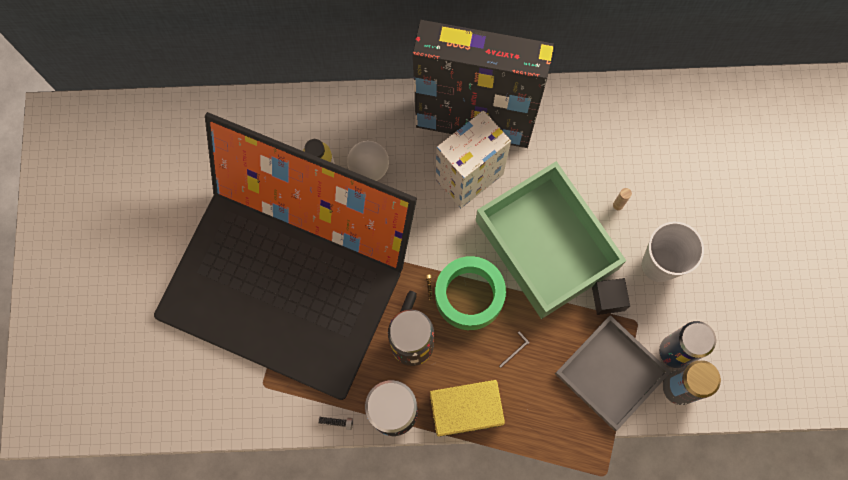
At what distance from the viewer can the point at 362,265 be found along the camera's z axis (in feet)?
5.039

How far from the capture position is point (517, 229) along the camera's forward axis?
61.31 inches

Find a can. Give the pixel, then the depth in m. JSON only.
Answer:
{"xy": [391, 408], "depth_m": 1.383}

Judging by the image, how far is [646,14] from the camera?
5.176 ft

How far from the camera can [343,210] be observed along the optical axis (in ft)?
4.764

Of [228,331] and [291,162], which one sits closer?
[291,162]

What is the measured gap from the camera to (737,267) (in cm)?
154.2

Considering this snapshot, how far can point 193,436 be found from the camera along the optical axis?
4.870 ft

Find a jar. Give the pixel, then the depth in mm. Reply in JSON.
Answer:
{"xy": [411, 337], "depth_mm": 1376}

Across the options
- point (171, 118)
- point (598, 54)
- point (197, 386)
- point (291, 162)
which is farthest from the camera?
point (598, 54)

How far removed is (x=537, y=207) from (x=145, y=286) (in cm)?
64.0

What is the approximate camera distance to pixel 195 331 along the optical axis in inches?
59.53

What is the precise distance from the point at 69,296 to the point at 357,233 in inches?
18.69

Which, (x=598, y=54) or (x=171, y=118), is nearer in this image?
(x=171, y=118)

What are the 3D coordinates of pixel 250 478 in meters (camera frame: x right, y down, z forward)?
(-0.411, 0.565, 2.294)

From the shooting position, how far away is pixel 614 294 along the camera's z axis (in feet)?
4.880

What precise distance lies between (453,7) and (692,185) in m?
0.482

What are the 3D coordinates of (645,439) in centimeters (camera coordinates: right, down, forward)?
(52.8, 47.5, 230.8)

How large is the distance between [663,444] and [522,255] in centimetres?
97.9
